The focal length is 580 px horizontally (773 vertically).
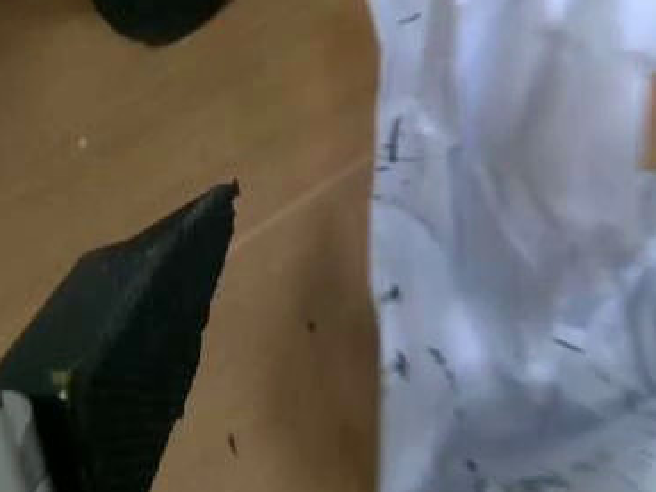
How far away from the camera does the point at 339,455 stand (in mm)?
168

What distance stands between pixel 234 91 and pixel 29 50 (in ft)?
0.28

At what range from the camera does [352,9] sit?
0.702ft

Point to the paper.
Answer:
(567,280)

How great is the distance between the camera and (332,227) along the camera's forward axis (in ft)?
0.62

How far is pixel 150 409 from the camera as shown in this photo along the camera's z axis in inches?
3.61

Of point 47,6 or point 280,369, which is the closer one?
point 280,369

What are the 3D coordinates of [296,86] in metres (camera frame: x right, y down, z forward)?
(-0.011, -0.043, 0.209)

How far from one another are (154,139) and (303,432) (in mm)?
97

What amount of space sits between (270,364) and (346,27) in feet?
0.31

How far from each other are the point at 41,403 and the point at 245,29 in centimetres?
16.4

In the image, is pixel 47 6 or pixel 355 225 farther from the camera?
pixel 47 6

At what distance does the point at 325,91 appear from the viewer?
0.21m

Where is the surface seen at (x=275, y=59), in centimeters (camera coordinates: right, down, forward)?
(-1.9, -5.1, 21.4)

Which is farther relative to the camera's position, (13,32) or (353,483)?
(13,32)

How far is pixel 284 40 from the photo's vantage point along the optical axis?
0.22 meters

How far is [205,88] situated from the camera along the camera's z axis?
21.7cm

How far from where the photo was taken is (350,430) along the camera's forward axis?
0.17m
